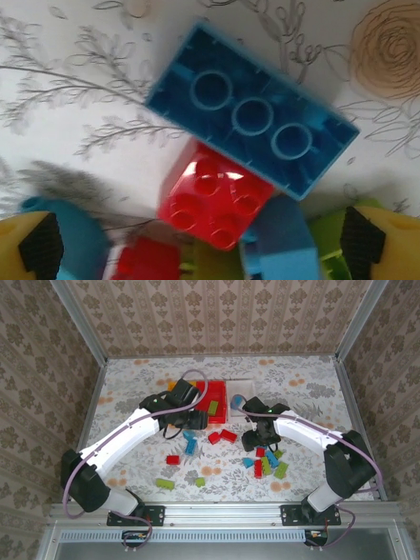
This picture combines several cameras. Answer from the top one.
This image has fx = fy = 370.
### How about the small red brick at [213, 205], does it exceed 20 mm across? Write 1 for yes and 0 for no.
1

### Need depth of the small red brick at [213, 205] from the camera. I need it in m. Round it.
0.13 m.

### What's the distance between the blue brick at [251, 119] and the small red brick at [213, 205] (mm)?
They're about 35 mm apart.

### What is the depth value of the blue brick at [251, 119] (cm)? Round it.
Roughly 12 cm from the viewpoint.

